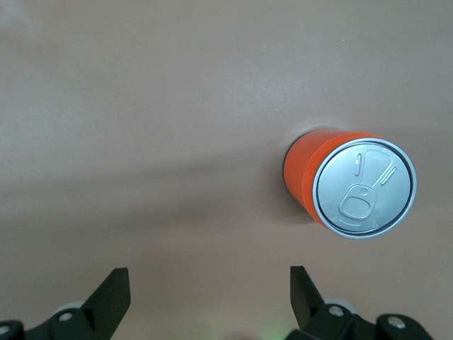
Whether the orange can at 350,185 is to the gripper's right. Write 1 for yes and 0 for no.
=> 1
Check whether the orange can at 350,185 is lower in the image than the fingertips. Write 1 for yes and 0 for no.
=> 0
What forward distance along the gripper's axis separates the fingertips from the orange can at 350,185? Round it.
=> 0.27 metres
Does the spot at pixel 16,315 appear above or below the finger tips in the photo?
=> below
